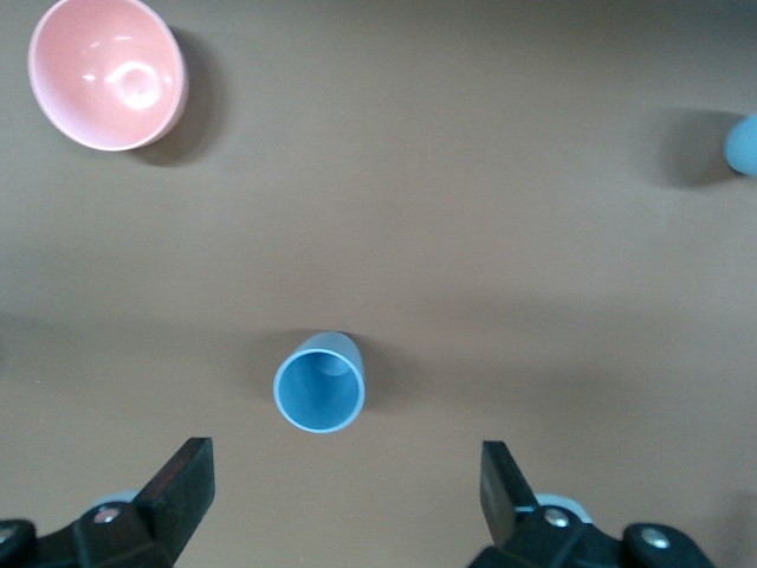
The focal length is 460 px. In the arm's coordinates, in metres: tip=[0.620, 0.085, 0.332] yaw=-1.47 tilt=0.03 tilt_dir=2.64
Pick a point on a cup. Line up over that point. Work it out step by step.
Cup: at (319, 385)
Spot straight below the gripper: (374, 296)
Error right in the picture ≈ -0.059 m
Error up in the picture ≈ -0.092 m
Picture right, in the arm's axes = (cos(yaw), sin(yaw)) = (cos(-1.47), sin(-1.47)) = (0.101, -0.995)
Picture up, in the arm's axes = (-sin(yaw), cos(yaw)) = (0.995, 0.101)
Move = error right * picture right + error up * picture up = -0.059 * (0.101, -0.995) + (-0.092) * (0.995, 0.101) = (-0.097, 0.049) m
New position = tip + move = (0.620, 0.085) + (-0.097, 0.049) = (0.523, 0.134) m
Length of the move = sqrt((-0.097)^2 + 0.049^2) = 0.109 m
Lined up before moving (within 0.02 m)? 0.109 >= 0.02, so no
